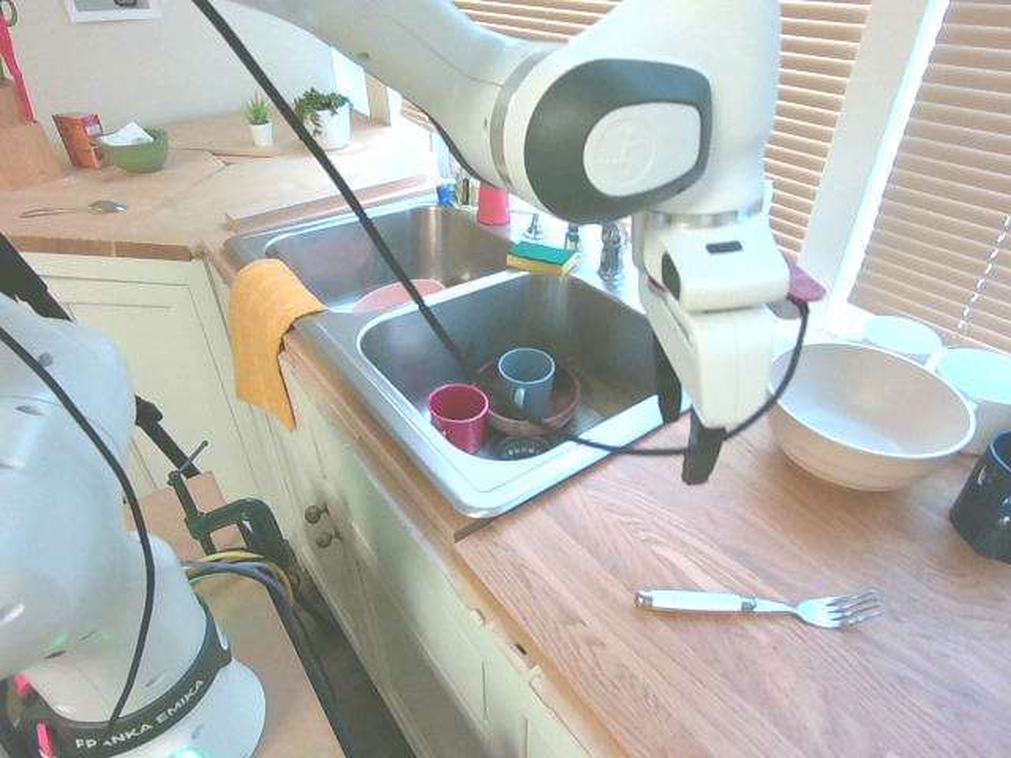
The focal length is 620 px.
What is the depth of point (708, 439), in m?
0.456
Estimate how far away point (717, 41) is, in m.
0.330
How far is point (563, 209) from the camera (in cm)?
33.9
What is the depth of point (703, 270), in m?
0.367
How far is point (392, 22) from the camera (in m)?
0.358
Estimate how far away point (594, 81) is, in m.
0.307
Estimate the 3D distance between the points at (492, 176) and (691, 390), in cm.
19.3
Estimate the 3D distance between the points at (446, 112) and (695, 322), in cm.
20.9
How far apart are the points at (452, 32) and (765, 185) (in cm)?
21.5
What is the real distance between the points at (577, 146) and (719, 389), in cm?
17.0
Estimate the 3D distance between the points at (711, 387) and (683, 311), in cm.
5.0
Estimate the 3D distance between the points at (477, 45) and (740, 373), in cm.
26.2
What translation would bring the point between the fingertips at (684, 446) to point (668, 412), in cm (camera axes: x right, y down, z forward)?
-0.6, -2.7, 3.0
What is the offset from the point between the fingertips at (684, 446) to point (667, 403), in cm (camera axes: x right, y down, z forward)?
-0.8, -3.5, 2.5
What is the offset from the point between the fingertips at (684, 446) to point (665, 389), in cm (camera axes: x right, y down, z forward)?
-1.2, -4.8, 1.7
